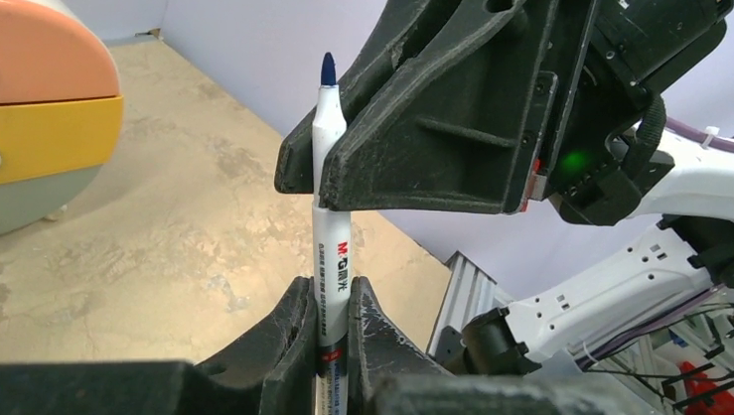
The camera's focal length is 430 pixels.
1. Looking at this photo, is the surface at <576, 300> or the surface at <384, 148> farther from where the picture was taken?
the surface at <576, 300>
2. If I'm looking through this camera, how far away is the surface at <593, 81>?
~21.8 cm
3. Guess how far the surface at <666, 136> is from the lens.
~29.5 cm
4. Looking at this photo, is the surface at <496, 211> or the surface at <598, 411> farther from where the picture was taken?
the surface at <496, 211>
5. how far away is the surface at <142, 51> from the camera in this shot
~74.4 cm
